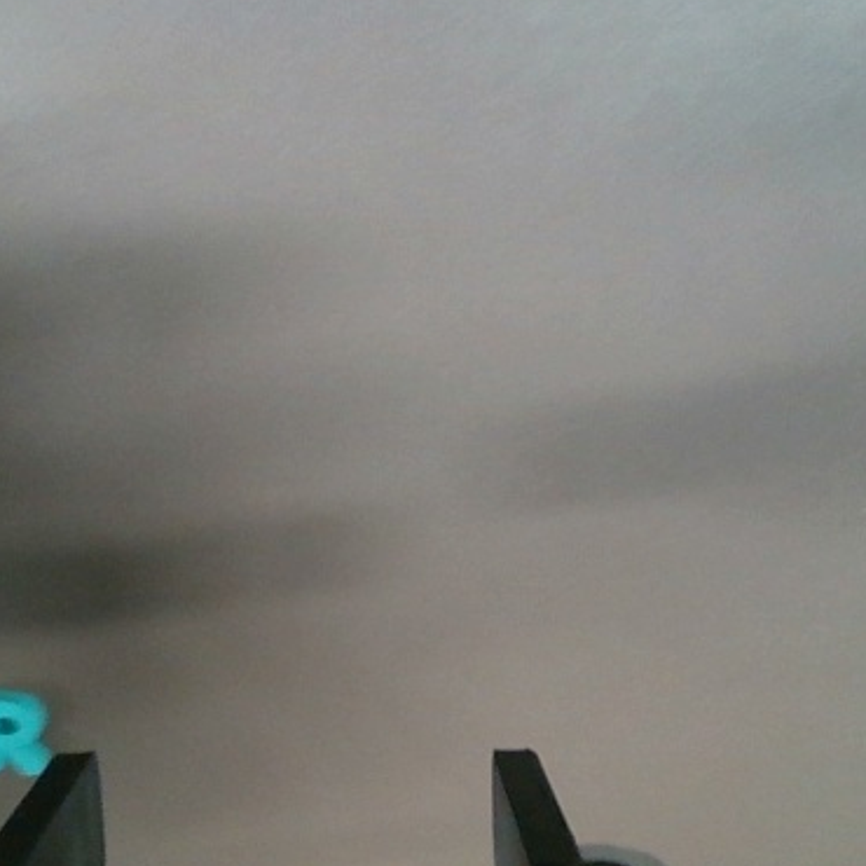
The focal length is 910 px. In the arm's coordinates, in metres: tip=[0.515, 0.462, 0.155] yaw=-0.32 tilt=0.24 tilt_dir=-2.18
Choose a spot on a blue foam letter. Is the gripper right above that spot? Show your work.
Blue foam letter: at (10, 719)
Going straight down, the gripper lands at: (350, 472)
Offset right in the image ≈ -0.135 m
Offset up in the image ≈ -0.103 m
Image right, in the arm's axes = (cos(yaw), sin(yaw)) = (cos(-0.32), sin(-0.32)) = (0.949, -0.315)
Image up, in the arm's axes = (-sin(yaw), cos(yaw)) = (0.315, 0.949)
Move = offset right · image right + offset up · image up = -0.135 · (0.949, -0.315) + (-0.103) · (0.315, 0.949) = (-0.161, -0.055) m
Goal = tip + move = (0.515, 0.462) + (-0.161, -0.055) = (0.354, 0.407) m
Length of the move = √((-0.161)² + (-0.055)²) = 0.170 m
Lined up (within 0.02 m)? 0.170 ≥ 0.02, so no
